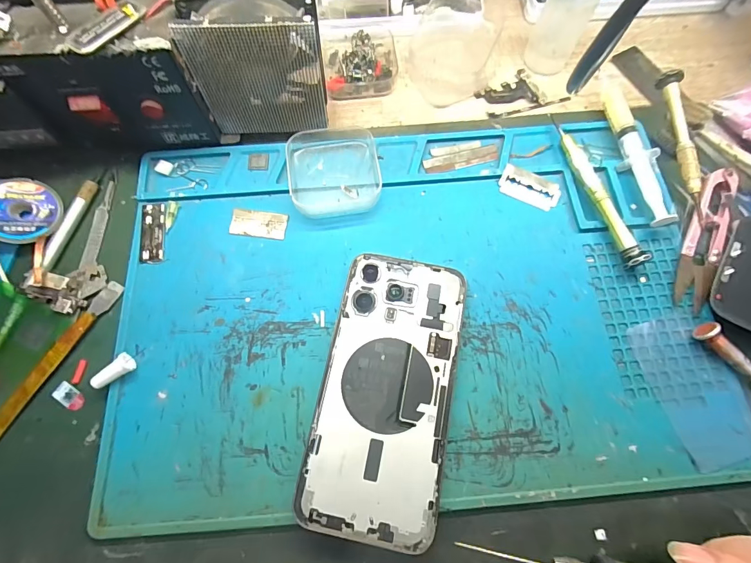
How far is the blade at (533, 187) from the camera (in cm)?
26.4
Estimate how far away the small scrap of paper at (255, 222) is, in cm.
25.6
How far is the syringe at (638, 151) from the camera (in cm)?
26.4
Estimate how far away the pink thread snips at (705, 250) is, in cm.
24.3
